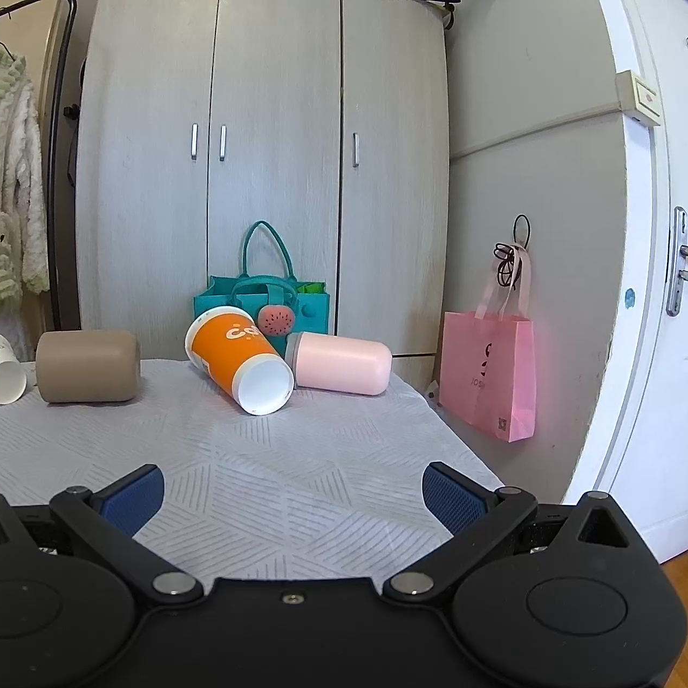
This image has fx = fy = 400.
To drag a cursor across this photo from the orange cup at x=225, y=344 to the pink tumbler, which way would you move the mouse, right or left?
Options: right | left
right

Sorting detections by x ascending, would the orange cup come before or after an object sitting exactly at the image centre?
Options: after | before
before

